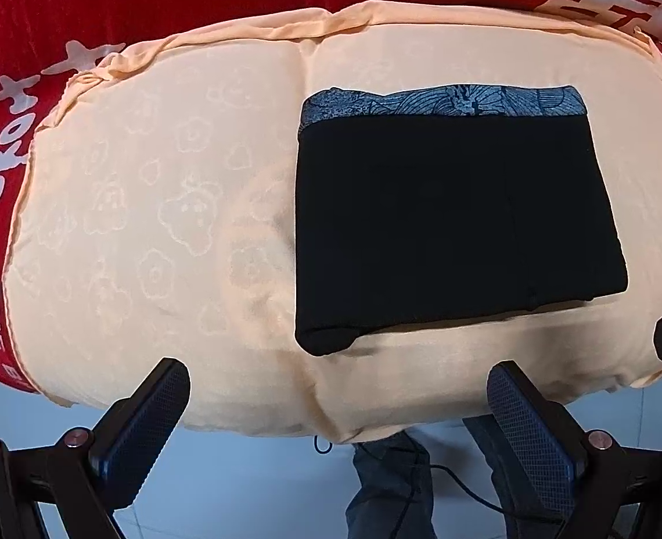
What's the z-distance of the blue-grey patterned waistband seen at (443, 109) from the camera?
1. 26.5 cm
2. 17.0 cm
1
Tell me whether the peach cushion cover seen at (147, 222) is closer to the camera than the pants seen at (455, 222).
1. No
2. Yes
1
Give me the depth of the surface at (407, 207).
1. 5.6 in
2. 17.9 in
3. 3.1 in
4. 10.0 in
4
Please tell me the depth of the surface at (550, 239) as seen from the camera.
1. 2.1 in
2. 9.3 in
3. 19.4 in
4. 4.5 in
2
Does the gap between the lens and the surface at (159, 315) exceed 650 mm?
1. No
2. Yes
1
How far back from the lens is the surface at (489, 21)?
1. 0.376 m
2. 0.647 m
1
